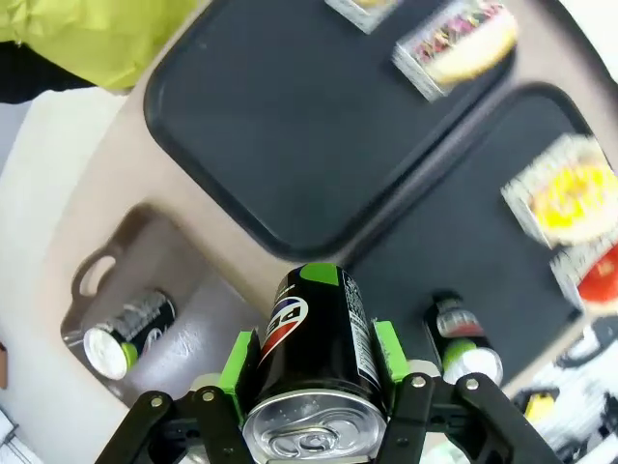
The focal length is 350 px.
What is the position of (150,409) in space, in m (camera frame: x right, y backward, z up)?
(-0.057, -0.107, -0.062)

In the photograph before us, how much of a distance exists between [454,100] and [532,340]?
29.7 cm

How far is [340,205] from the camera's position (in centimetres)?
34.0

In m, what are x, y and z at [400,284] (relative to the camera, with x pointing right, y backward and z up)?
(0.095, -0.354, -0.050)

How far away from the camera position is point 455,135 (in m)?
0.310

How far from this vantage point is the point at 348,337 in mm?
141

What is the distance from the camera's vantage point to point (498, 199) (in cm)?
32.0

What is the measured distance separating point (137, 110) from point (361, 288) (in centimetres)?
31.1

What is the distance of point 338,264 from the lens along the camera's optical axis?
0.354 meters

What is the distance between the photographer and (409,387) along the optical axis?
4.43 inches

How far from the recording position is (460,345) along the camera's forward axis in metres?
0.257

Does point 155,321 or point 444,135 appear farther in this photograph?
point 155,321

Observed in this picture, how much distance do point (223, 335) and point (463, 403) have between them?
328mm

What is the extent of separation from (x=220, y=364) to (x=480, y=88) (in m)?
0.425

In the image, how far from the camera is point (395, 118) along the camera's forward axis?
0.312m

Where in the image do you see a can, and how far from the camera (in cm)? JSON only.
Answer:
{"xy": [319, 339], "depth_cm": 13.7}

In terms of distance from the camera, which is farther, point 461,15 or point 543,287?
point 543,287

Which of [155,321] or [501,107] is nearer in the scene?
[501,107]
